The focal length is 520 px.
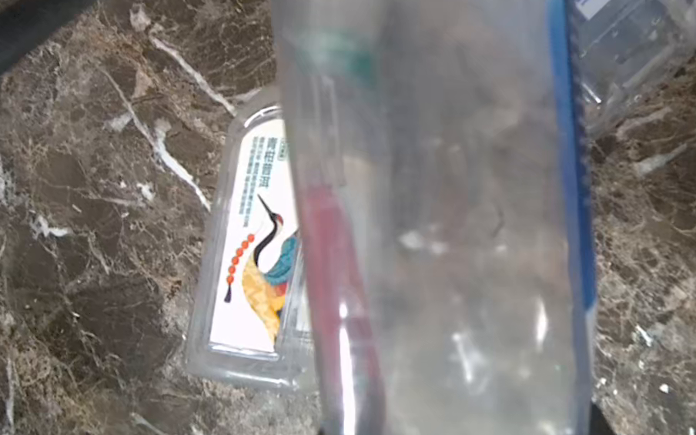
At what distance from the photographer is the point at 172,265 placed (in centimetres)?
30.5

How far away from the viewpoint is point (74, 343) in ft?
1.104

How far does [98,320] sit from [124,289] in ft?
0.075

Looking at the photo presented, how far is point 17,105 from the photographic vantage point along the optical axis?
14.15 inches

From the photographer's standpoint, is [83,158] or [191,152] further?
[83,158]

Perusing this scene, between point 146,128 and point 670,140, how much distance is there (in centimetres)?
27.0

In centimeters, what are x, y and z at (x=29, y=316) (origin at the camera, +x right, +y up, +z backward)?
(-17.2, -4.8, -35.2)

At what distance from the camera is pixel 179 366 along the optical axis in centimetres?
30.3

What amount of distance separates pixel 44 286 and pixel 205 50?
0.157 meters

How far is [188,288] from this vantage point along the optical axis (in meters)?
0.301

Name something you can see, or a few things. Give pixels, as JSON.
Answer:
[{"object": "clear bottle", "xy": [432, 81]}]

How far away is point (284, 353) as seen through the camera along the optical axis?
0.646ft

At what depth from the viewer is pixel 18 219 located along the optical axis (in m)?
0.357

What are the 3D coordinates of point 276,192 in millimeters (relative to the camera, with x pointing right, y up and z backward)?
(-24, 10, -203)

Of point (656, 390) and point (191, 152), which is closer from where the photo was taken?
point (656, 390)

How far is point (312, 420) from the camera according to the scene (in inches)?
10.57

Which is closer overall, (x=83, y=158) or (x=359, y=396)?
(x=359, y=396)

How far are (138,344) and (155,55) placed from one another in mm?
145
